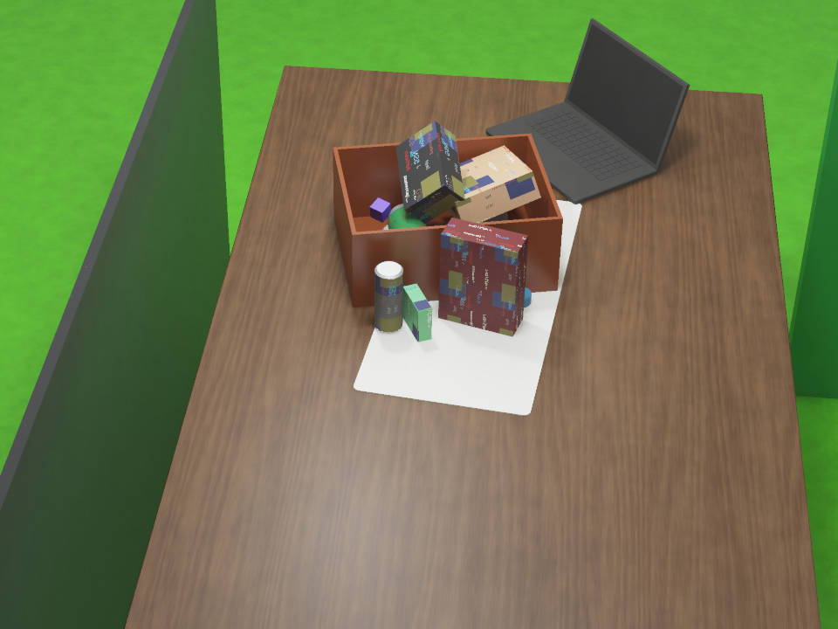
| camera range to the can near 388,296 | 3.44 meters. |
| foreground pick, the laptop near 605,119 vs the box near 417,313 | The box. |
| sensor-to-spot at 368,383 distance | 3.38 meters. |
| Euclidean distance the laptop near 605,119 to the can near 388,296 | 0.85 meters. |
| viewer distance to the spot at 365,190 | 3.75 meters. |
